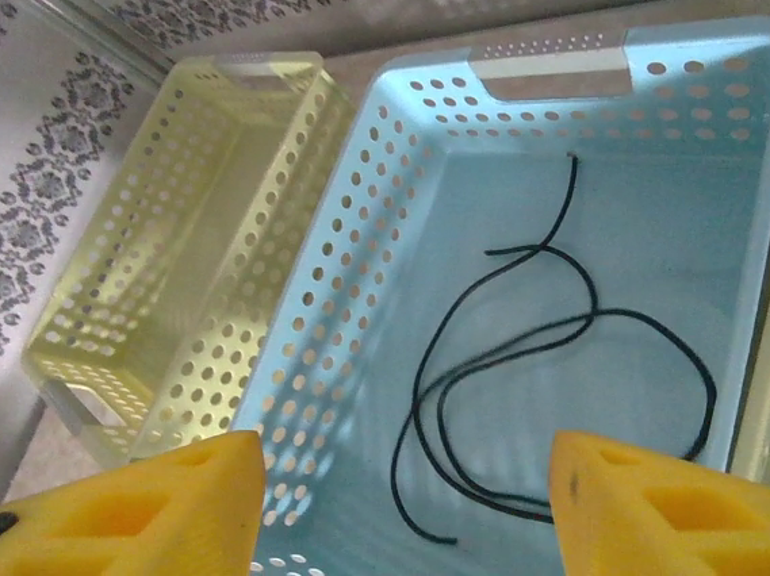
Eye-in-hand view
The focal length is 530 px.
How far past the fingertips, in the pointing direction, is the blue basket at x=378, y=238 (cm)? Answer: 23.3 cm.
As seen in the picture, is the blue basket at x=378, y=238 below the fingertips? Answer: No.
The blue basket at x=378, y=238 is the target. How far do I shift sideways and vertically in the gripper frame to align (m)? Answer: 0.015 m left / 0.060 m down.
